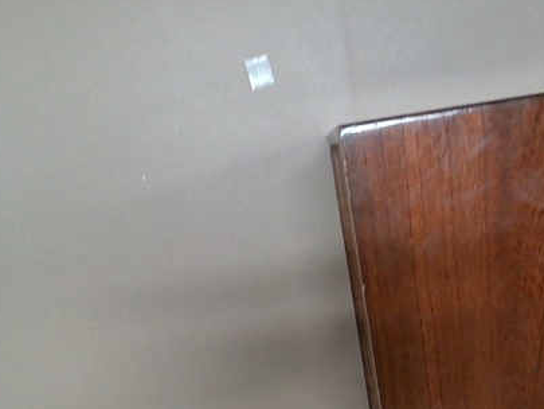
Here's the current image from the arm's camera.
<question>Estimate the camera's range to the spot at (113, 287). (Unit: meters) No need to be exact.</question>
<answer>0.58 m</answer>
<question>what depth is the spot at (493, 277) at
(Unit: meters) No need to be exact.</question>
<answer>0.35 m</answer>
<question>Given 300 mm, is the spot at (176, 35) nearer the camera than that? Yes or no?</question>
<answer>no</answer>
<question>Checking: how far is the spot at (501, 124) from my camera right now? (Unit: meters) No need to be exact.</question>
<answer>0.34 m</answer>
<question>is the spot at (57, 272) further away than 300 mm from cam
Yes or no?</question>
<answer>yes</answer>
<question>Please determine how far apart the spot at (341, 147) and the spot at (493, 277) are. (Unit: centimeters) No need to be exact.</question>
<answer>14 cm</answer>
